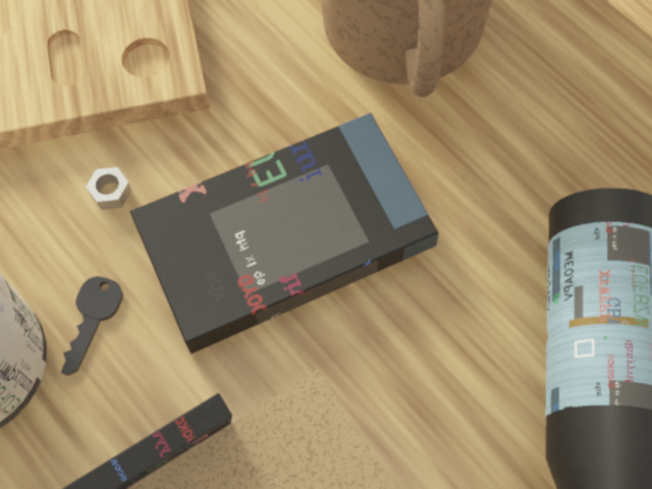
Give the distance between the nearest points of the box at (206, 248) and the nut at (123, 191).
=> 1.1 cm
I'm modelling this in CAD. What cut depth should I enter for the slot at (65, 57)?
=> 0.4 cm
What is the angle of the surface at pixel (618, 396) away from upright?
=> 83°
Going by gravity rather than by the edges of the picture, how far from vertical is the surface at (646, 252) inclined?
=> 68°
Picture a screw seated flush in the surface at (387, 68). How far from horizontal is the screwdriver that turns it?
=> 3°
